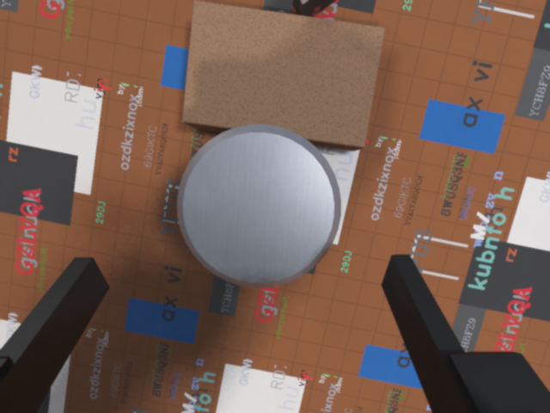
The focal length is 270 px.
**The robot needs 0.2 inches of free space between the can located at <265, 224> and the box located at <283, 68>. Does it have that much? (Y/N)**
Y

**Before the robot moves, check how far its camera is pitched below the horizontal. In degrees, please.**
roughly 84 degrees

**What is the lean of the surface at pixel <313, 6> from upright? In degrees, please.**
roughly 0 degrees

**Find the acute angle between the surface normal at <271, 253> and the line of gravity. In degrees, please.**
roughly 0 degrees

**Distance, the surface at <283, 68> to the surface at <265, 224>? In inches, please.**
roughly 5.0 inches

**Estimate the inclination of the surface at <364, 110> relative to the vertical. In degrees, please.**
roughly 89 degrees

